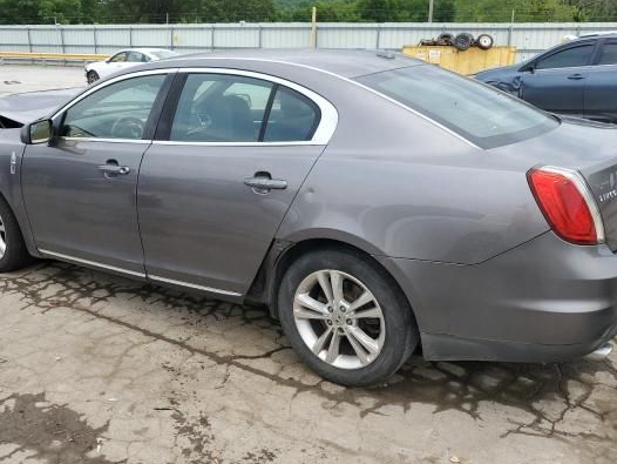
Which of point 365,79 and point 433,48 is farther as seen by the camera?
point 433,48

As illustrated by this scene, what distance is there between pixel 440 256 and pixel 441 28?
26969 millimetres

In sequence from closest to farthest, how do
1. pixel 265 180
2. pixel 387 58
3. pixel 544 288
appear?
pixel 544 288, pixel 265 180, pixel 387 58

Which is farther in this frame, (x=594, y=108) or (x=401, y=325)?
(x=594, y=108)

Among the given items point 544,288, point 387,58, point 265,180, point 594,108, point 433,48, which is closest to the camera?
point 544,288

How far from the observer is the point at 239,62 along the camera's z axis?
3543 mm

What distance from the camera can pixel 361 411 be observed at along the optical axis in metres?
3.06

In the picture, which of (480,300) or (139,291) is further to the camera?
(139,291)

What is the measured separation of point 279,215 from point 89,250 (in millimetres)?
1510

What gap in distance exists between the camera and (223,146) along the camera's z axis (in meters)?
3.45

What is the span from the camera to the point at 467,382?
330 centimetres

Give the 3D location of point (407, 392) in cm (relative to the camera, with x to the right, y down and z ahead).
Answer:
(47, 77, 321)

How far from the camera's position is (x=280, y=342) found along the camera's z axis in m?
3.74

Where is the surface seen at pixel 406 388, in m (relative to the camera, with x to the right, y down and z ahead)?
(0.47, 0.76, 3.25)

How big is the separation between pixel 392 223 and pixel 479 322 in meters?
0.55

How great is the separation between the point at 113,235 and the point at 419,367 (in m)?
1.89

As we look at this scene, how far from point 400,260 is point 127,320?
1.95 m

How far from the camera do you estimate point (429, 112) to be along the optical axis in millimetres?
3105

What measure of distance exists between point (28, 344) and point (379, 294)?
6.80ft

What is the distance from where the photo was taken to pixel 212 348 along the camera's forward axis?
3.68 m

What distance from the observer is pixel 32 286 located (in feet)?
15.0

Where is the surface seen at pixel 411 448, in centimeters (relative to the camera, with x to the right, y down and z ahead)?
(43, 90, 280)

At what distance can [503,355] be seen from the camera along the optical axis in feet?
9.35
